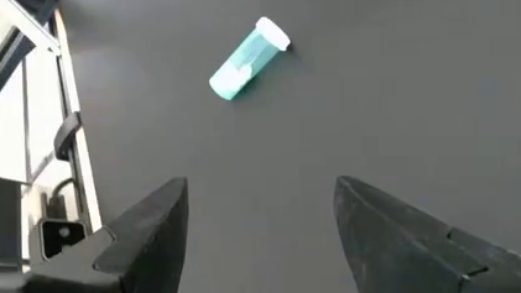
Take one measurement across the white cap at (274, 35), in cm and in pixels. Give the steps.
Actual size ~ 2.8 cm
Edges: (259, 20), (286, 47)
Size in pixels = sqrt((286 - 259)**2 + (47 - 20)**2) = 38 px
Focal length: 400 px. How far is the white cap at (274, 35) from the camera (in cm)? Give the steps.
Distance = focal length * actual size / size in pixels = 400 * 2.8 / 38 = 29.5 cm
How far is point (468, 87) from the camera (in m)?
0.200
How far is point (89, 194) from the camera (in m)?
0.407
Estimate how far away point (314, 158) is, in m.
0.247
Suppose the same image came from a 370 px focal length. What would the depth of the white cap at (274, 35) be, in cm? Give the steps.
Distance = focal length * actual size / size in pixels = 370 * 2.8 / 38 = 27.3 cm
